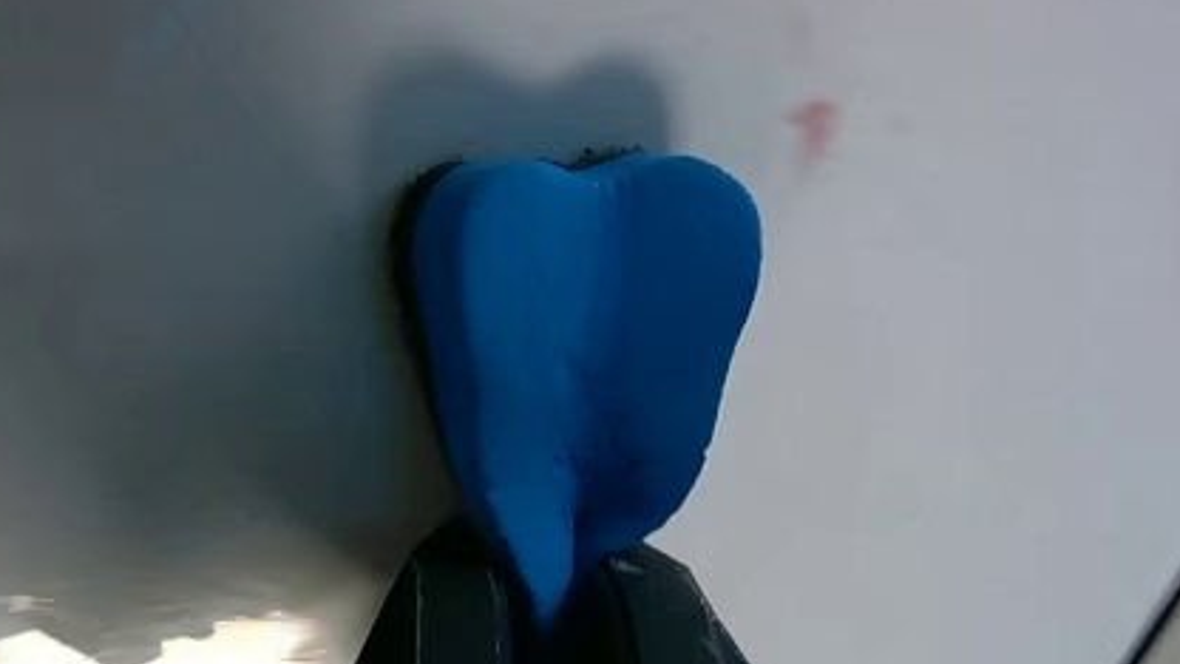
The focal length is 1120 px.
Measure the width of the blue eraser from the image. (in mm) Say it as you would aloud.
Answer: thirty millimetres
